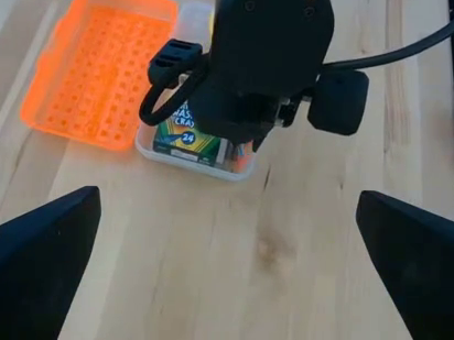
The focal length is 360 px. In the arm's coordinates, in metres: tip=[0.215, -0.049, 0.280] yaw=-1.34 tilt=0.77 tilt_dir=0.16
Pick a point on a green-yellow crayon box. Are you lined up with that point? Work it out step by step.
Green-yellow crayon box: pixel (187, 140)
Going straight down, the gripper lands at: (187, 275)
Error right in the image ≈ -0.003 m
Error up in the image ≈ 0.134 m
Image right, in the arm's axes = (cos(yaw), sin(yaw)) = (cos(-1.34), sin(-1.34)) = (0.229, -0.973)
Image up, in the arm's axes = (-sin(yaw), cos(yaw)) = (0.973, 0.229)
Move = error right × image right + error up × image up = -0.003 × (0.229, -0.973) + 0.134 × (0.973, 0.229) = (0.130, 0.034) m
Goal = tip + move = (0.215, -0.049) + (0.130, 0.034) = (0.345, -0.015) m
Length of the move = √(0.130² + 0.034²) = 0.134 m
Lined up (within 0.02 m)? 0.134 ≥ 0.02, so no
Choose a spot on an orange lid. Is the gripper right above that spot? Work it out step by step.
Orange lid: pixel (97, 59)
Going straight down, the gripper lands at: (187, 275)
Error right in the image ≈ -0.120 m
Error up in the image ≈ 0.259 m
Image right, in the arm's axes = (cos(yaw), sin(yaw)) = (cos(-1.34), sin(-1.34)) = (0.229, -0.973)
Image up, in the arm's axes = (-sin(yaw), cos(yaw)) = (0.973, 0.229)
Move = error right × image right + error up × image up = -0.120 × (0.229, -0.973) + 0.259 × (0.973, 0.229) = (0.225, 0.176) m
Goal = tip + move = (0.215, -0.049) + (0.225, 0.176) = (0.440, 0.127) m
Length of the move = √(0.225² + 0.176²) = 0.286 m
Lined up (within 0.02 m)? 0.286 ≥ 0.02, so no
